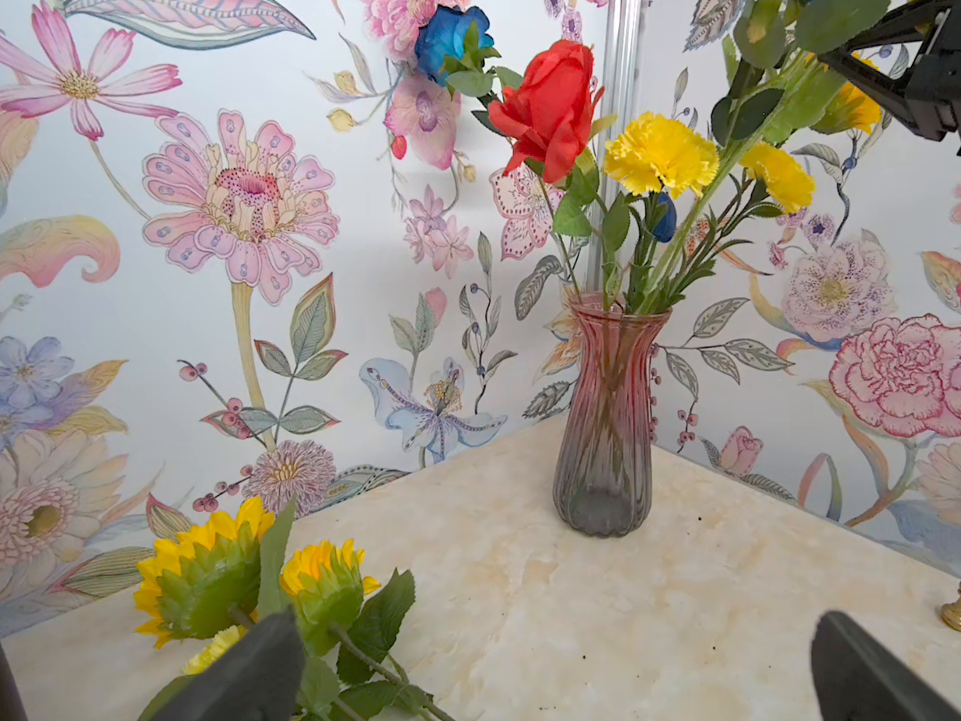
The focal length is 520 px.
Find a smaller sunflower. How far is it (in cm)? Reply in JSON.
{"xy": [199, 575], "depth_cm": 30.9}
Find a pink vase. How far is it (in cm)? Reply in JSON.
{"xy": [603, 471], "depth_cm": 50.3}
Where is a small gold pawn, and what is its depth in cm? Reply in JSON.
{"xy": [956, 610], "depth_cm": 44.2}
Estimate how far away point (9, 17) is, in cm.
32.7
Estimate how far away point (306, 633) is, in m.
0.34
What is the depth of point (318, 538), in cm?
48.9
